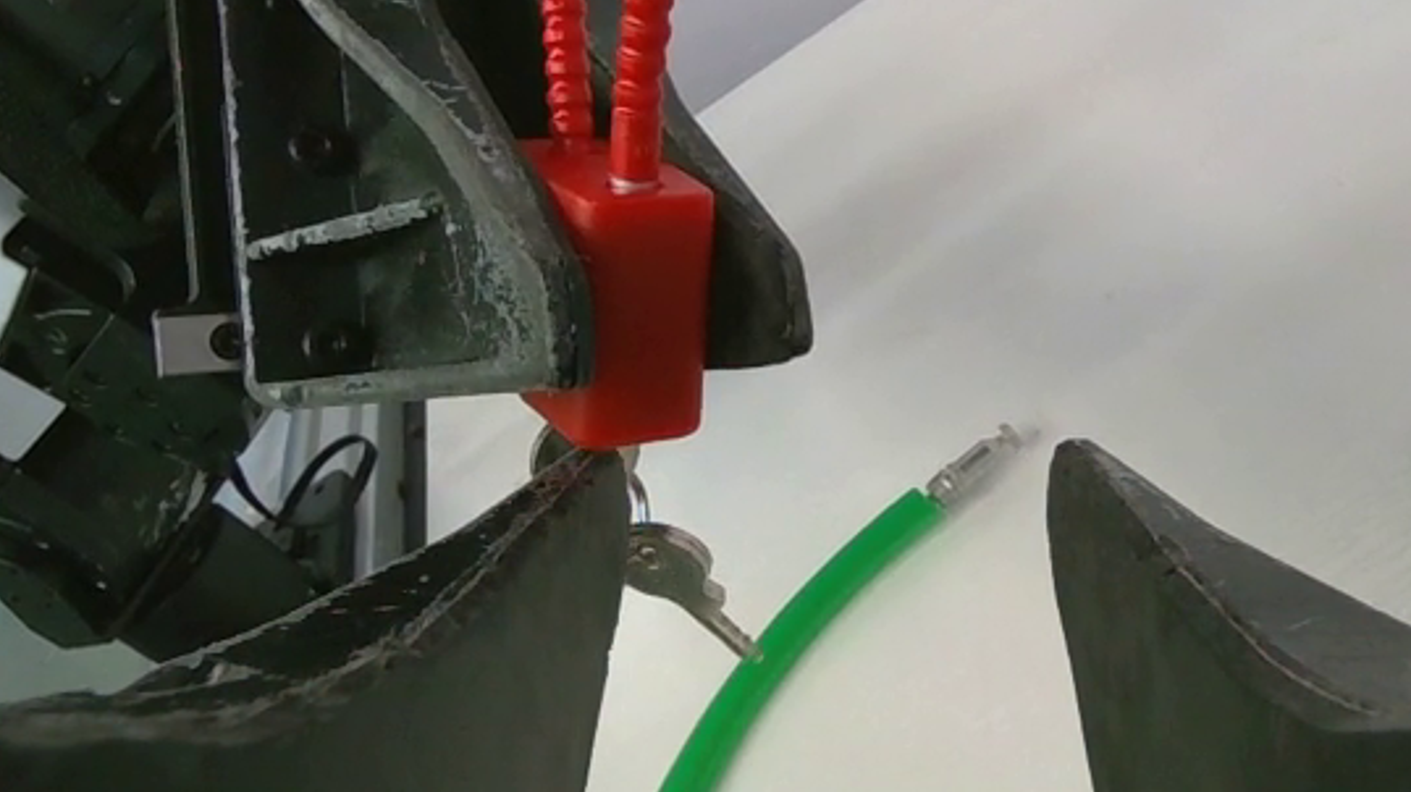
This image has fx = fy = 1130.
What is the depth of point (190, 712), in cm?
6.4
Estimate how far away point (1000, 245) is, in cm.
44.6
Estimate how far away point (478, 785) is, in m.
0.09
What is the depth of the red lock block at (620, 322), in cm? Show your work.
Physical size: about 2.9 cm
Edge pixels: (619, 191), (621, 446)
Size in the image = sqrt((621 - 619)^2 + (446 - 191)^2) = 255 px
Distance = focal length * physical size / size in the image = 1130 * 2.9 / 255 = 12.9 cm
